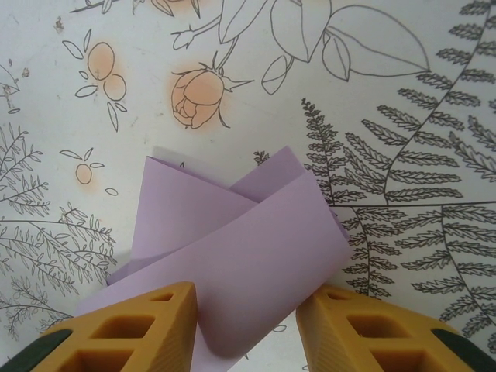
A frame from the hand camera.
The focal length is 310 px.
Measured in the wrist cam image, the layered lilac paper at (x=259, y=243)'s vertical distance from the end effector's aim line is two centimetres up.
